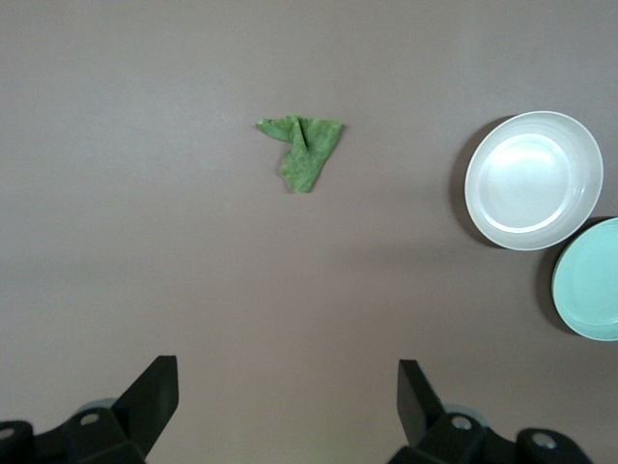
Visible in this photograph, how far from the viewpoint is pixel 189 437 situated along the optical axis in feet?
2.066

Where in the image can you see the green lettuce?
[303,149]

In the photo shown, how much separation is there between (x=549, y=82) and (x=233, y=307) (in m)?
0.569

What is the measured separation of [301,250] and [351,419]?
11.92 inches

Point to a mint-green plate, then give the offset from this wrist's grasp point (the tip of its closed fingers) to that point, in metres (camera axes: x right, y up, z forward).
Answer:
(588, 279), offset (0.439, -0.005, 0.411)

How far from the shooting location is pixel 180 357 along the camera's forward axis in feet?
1.972

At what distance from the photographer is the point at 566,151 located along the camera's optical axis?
533mm

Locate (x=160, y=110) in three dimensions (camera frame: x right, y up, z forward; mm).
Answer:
(-213, 177, 525)

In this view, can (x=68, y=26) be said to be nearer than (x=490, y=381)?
Yes

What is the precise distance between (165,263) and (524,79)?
58.8 centimetres

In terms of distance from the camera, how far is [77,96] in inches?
20.45

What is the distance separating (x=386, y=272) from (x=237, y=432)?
37.1 cm

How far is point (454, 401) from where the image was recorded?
0.624 metres

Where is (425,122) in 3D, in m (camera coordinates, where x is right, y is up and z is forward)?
(0.162, 0.163, 0.534)

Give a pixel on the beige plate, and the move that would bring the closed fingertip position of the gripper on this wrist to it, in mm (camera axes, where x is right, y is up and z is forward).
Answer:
[532, 179], offset (332, 145, 379)

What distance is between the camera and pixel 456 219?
563mm

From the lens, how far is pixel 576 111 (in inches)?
20.99

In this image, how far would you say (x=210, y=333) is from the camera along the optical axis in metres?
0.593

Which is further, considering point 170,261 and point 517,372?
point 517,372
